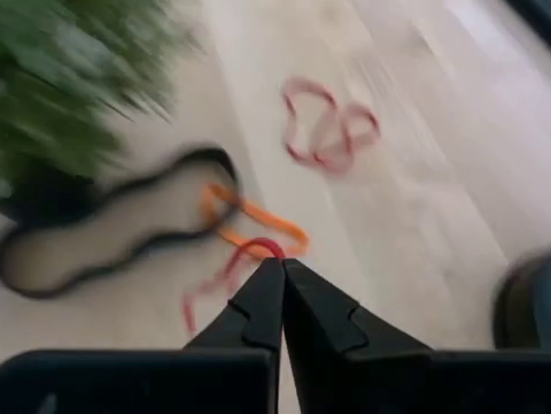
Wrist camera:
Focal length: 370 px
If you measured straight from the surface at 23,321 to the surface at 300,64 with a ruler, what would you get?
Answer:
264 mm.
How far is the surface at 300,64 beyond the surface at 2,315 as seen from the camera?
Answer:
128 mm.
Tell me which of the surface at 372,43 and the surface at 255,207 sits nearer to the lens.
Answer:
The surface at 255,207.
